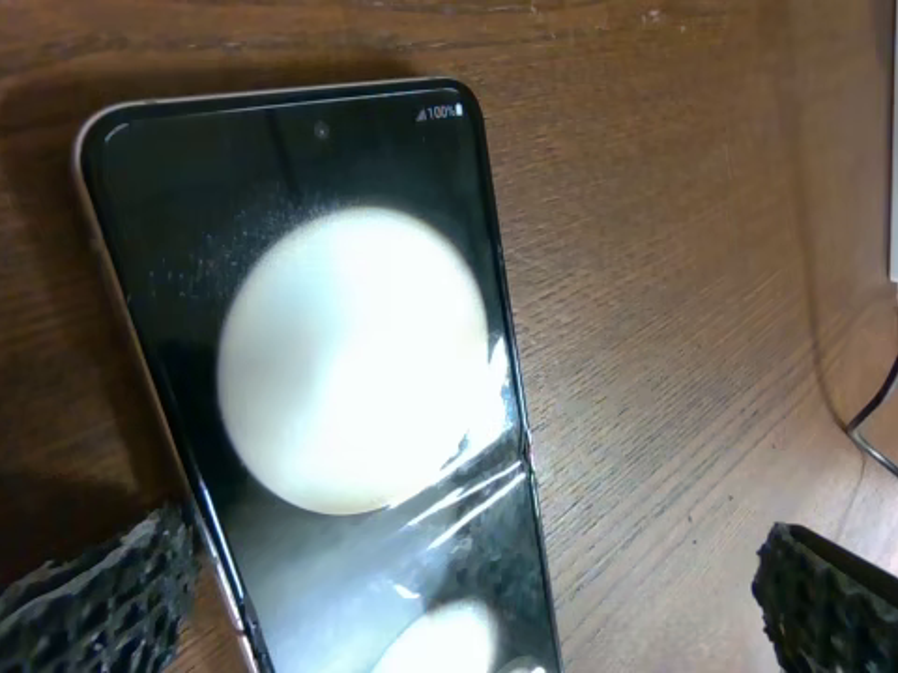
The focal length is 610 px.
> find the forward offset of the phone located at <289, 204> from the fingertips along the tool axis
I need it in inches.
1.0 in
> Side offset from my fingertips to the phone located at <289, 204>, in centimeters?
3.1 cm left
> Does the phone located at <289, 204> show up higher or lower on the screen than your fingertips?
higher
